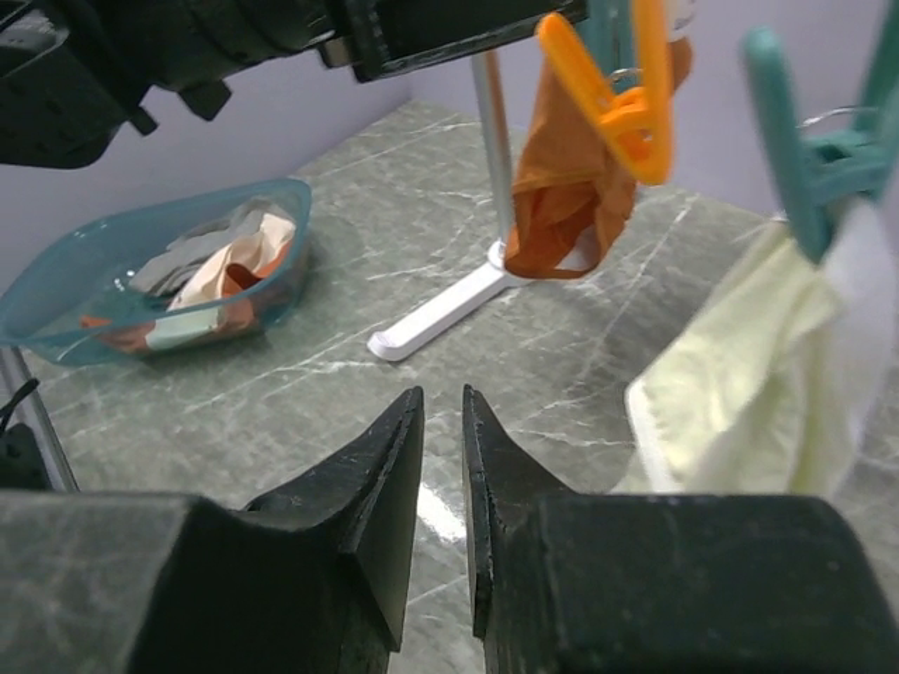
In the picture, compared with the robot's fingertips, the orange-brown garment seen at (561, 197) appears higher.
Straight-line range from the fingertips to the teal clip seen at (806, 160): 102 millimeters.
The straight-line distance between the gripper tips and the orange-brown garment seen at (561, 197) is 276 millimeters.
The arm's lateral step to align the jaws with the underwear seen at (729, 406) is 78 millimeters right.
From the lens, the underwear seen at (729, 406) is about 148 millimeters away.
